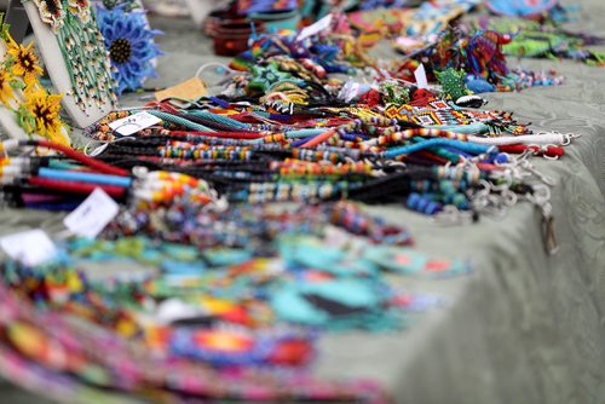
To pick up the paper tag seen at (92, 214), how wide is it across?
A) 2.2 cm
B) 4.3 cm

A)

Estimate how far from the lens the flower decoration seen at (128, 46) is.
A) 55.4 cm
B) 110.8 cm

B)

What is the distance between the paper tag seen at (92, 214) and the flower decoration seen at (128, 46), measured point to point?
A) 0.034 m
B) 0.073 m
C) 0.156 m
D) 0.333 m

D)

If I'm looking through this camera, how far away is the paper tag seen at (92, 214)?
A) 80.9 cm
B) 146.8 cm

A)

